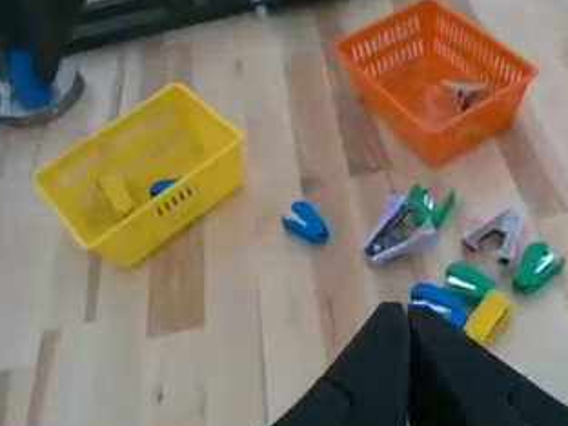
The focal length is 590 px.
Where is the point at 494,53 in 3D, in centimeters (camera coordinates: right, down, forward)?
(18.3, -13.8, 49.7)

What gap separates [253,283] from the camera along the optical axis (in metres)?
0.469

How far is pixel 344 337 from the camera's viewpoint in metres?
0.421

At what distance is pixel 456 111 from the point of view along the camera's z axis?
52.8 centimetres

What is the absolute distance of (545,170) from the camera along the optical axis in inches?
18.40

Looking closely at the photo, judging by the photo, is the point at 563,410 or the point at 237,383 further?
the point at 237,383

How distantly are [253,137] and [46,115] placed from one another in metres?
0.239

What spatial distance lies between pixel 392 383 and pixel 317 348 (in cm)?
35.7

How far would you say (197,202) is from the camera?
507mm

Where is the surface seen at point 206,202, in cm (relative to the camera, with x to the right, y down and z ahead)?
(-6.4, -0.8, 51.5)

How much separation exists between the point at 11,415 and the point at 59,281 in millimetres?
114

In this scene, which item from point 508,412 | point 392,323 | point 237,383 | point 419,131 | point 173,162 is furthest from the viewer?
point 173,162

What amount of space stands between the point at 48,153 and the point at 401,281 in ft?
1.291

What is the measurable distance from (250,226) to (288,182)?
0.054 metres

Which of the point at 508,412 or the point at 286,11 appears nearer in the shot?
the point at 508,412

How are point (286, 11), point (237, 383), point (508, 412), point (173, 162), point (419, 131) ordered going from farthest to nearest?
point (286, 11) → point (173, 162) → point (419, 131) → point (237, 383) → point (508, 412)

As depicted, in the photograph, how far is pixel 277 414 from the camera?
39.8 cm

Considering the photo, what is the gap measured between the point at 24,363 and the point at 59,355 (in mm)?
28

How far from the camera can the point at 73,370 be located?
0.460 meters

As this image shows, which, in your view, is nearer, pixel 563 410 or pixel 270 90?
pixel 563 410

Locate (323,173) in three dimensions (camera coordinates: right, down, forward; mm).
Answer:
(36, -34, 523)

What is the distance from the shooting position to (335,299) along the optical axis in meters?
0.442

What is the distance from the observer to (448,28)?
0.541 metres
